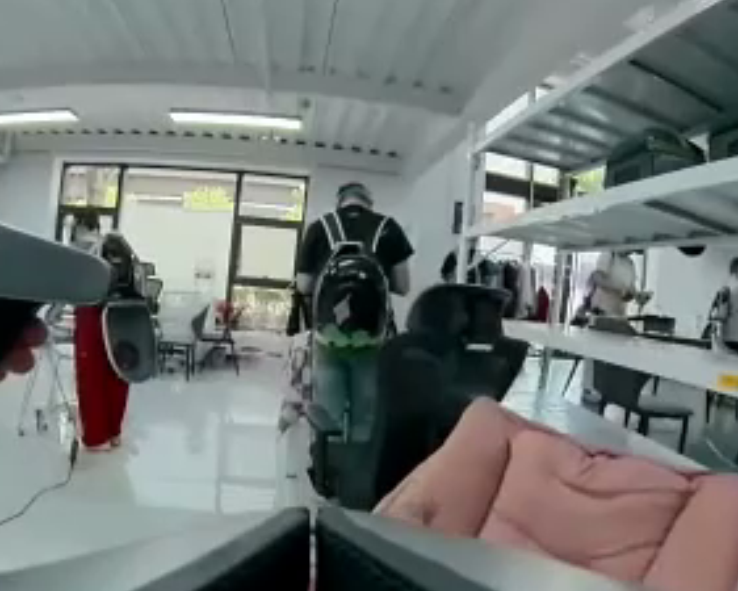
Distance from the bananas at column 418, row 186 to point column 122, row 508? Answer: I can't tell, because I don't see any bananas.
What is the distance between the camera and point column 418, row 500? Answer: 2.5 ft.
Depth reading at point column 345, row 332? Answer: 4.9 ft.
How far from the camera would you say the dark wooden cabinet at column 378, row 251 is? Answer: There isn't a dark wooden cabinet in this view.
